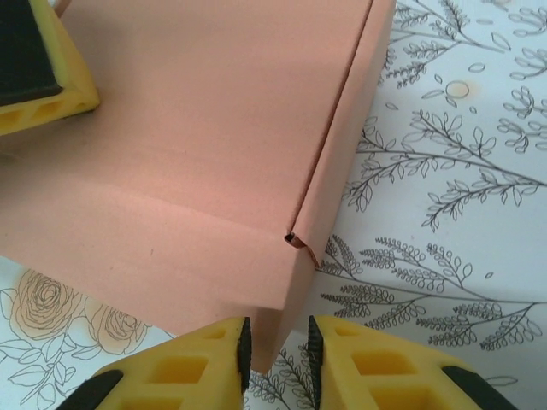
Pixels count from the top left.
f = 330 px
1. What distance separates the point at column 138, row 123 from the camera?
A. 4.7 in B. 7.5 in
A
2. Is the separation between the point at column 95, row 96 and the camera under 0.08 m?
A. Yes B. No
B
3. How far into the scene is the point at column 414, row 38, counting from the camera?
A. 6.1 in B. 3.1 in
A
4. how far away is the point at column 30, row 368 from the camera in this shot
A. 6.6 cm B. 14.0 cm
B
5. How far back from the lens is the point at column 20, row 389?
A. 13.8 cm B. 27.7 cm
A
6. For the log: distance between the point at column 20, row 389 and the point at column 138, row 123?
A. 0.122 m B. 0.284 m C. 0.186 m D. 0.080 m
A
